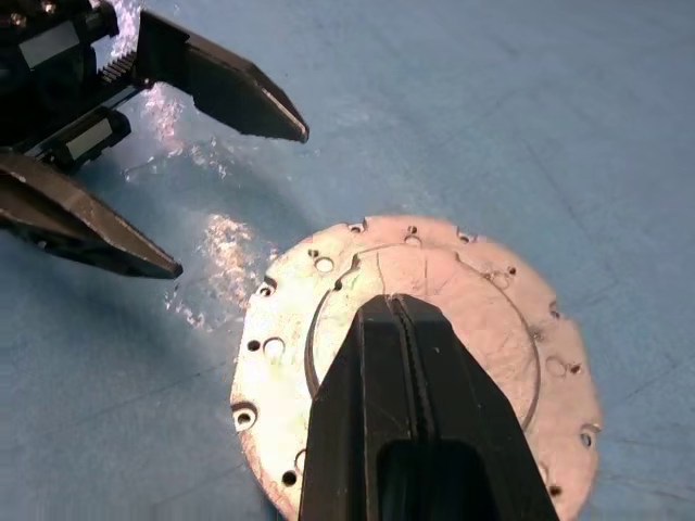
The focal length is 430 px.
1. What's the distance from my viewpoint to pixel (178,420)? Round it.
13 centimeters
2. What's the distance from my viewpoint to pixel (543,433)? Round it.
11 centimeters
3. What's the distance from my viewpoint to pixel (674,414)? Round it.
16 centimeters
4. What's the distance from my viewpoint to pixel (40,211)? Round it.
10 centimeters
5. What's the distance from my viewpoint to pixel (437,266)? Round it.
13 centimeters
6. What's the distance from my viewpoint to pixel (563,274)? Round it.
19 centimeters
